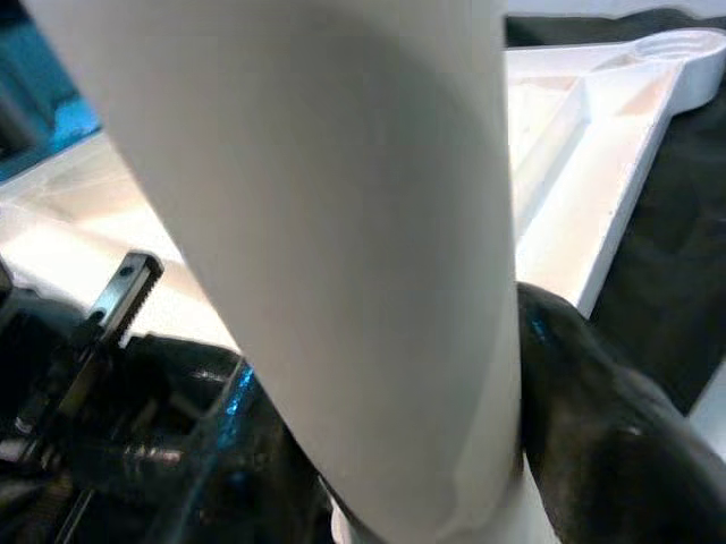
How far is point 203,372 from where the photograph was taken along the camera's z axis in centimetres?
14.2

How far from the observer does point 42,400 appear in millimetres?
118

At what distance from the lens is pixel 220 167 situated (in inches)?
1.85

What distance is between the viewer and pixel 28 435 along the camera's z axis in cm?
11.4

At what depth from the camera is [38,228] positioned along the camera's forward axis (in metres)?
0.367

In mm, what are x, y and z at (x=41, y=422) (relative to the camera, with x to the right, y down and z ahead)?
(-82, 40, 116)

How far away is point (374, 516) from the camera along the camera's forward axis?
0.213 feet

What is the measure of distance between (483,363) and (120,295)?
0.429 ft

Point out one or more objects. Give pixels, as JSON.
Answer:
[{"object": "leg", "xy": [340, 251]}]

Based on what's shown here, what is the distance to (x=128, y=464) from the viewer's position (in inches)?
4.91

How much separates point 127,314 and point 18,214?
0.314m

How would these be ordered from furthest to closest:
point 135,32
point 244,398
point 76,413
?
point 76,413 → point 244,398 → point 135,32

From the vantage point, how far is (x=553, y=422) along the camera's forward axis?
6.0cm

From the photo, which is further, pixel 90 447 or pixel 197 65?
pixel 90 447

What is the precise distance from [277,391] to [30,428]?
0.318 feet

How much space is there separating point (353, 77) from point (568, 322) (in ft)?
0.156

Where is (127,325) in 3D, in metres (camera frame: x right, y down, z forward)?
(-0.076, 0.019, 0.146)

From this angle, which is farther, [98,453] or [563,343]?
[98,453]
